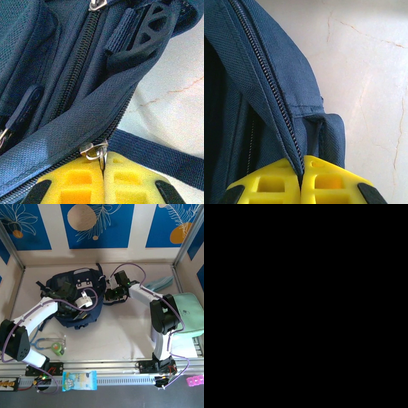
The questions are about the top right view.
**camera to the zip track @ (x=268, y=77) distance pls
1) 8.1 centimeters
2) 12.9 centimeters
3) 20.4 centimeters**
1) 8.1 centimeters

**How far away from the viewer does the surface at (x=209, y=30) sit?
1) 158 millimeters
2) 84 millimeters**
2) 84 millimeters

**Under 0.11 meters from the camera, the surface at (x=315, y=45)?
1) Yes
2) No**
2) No

